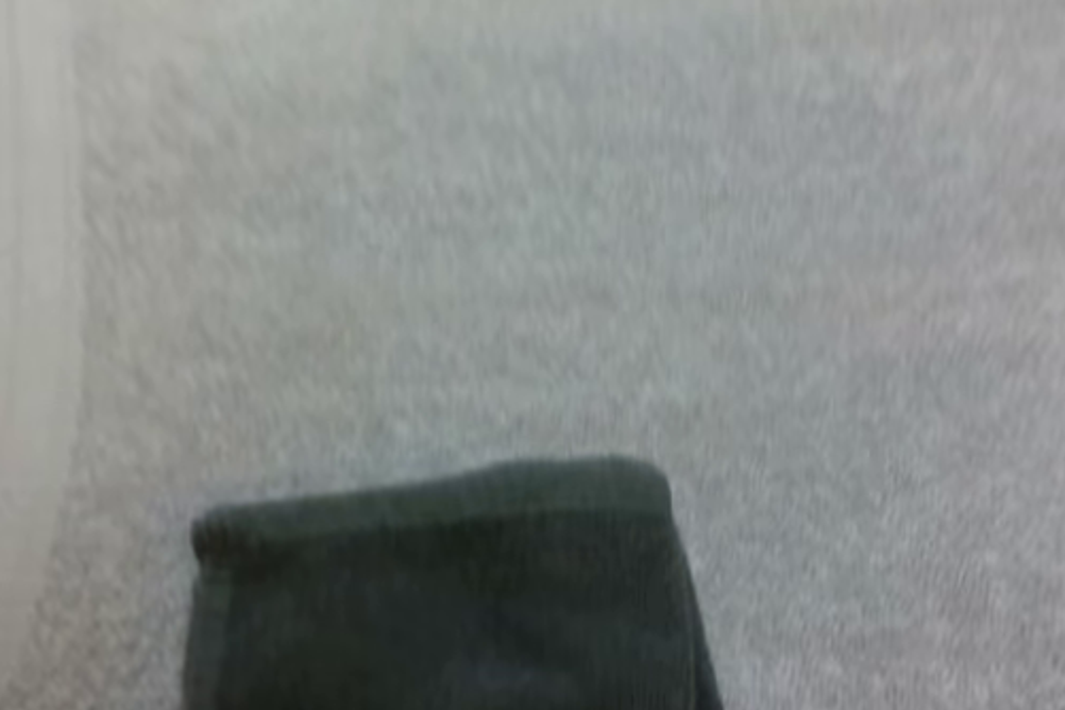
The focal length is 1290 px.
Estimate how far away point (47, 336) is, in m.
0.414
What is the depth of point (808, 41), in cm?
45.5
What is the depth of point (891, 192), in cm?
44.1
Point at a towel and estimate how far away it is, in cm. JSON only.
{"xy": [449, 677], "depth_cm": 37.0}
